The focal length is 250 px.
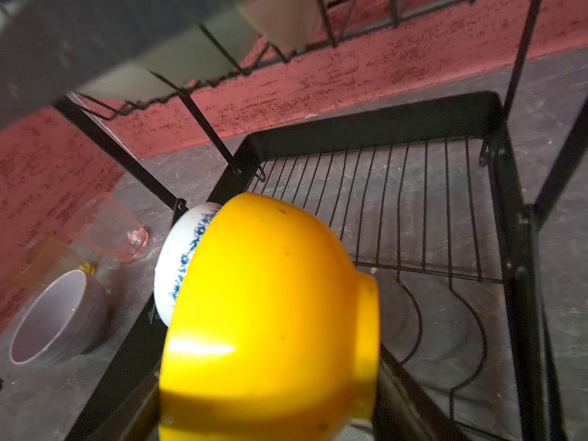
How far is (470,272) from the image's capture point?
8.66 inches

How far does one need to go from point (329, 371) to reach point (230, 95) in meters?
0.516

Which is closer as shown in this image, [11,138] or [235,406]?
[235,406]

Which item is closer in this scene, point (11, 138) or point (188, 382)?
point (188, 382)

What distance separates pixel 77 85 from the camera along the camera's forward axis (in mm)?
61

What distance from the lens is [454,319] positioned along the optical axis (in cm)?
20.6

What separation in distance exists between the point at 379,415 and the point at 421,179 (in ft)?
0.826

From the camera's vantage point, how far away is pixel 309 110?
18.85 inches

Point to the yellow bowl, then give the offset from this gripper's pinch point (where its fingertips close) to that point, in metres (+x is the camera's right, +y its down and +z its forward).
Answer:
(268, 305), offset (0.002, -0.025, -0.023)

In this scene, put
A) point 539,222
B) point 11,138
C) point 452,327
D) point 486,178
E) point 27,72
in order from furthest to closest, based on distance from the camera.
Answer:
1. point 11,138
2. point 486,178
3. point 452,327
4. point 539,222
5. point 27,72

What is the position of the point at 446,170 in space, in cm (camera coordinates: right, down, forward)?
(16.2, -5.1, 28.2)

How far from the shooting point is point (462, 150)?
291 mm

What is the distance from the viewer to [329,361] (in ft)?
0.244

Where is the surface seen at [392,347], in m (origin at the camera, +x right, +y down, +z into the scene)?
(0.077, 0.095, 0.208)

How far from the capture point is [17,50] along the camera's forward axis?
0.186 ft

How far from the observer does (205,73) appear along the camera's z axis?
11.7 centimetres

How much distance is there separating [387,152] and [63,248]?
527 millimetres

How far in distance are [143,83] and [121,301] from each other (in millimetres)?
356
